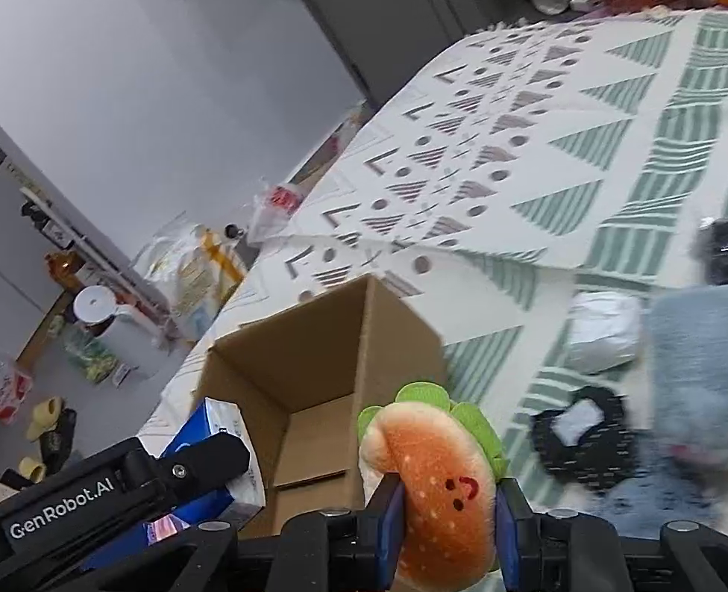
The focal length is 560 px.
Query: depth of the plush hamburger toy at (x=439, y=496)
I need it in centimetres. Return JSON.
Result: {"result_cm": 12.0}
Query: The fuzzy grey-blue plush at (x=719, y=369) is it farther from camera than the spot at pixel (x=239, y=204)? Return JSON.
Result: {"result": false}
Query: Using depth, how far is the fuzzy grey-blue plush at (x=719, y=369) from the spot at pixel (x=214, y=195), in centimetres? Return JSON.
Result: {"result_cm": 148.1}
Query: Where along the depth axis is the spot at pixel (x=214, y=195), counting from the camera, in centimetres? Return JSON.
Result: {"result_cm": 152.3}
